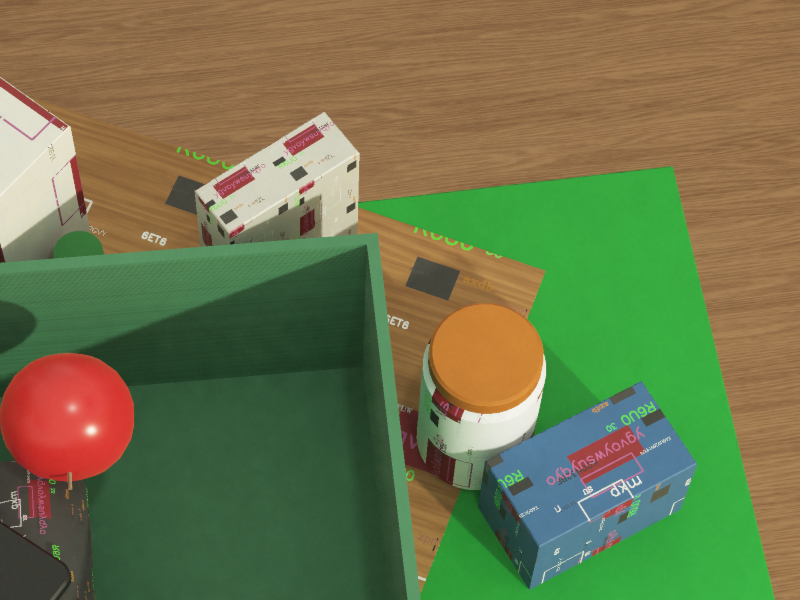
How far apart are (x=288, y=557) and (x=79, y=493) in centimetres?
15.0

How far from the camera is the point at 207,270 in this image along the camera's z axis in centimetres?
134.9

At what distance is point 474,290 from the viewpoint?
152.2 cm

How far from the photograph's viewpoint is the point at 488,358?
1.355 m

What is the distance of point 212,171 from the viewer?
1558 millimetres

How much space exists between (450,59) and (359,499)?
1337 millimetres

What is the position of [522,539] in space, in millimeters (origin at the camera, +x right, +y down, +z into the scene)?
(75, 146, 1386)

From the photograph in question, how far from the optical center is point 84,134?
5.146ft

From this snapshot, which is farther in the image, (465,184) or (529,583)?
(465,184)

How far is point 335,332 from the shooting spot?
144.1cm

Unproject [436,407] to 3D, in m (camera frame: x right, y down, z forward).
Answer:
(0.022, 0.065, 1.369)

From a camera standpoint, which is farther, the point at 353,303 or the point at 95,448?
the point at 353,303

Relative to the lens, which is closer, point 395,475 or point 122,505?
point 395,475

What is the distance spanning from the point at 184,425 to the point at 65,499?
0.148m

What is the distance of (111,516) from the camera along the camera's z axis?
1.437 m

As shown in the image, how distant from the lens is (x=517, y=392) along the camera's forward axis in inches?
52.94

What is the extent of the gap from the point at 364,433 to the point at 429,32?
4.360 ft

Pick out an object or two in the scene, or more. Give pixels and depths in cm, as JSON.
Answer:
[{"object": "box", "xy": [585, 484], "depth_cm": 137.9}]
